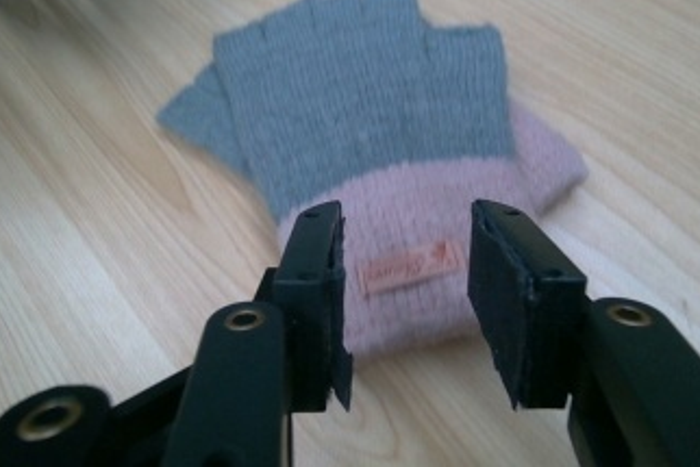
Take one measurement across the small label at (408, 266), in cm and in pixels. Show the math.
Actual size ≈ 3.1 cm
Endpoints: (359, 281), (460, 252)
Apparent size = √((460 − 359)² + (281 − 252)²) = 105 px
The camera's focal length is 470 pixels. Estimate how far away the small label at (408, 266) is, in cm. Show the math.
Distance from the camera = focal length × actual size ÷ apparent size = 470 × 3.1 ÷ 105 = 13.9 cm
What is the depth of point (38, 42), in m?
0.235
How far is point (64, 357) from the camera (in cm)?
16.9
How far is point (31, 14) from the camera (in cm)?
24.3
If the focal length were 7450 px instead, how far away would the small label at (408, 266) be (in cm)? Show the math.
Distance from the camera = focal length × actual size ÷ apparent size = 7450 × 3.1 ÷ 105 = 220.0 cm
